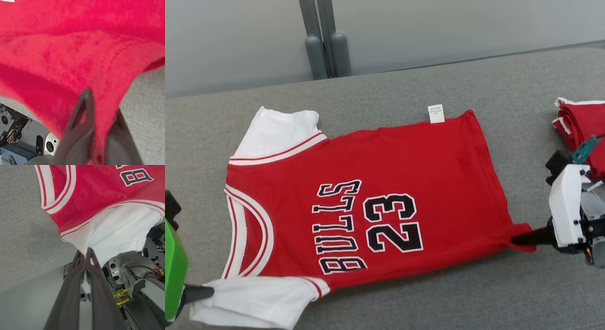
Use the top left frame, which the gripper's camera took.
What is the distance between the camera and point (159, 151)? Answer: Depth: 16.1 cm.
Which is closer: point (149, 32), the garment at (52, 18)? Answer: Closer: point (149, 32)
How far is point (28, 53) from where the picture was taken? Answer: It's 17.5 cm away.
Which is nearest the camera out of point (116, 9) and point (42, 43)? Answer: Going with point (116, 9).
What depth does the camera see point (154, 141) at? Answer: Close to 16.0 cm.
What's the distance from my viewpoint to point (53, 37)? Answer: About 16.7 cm.
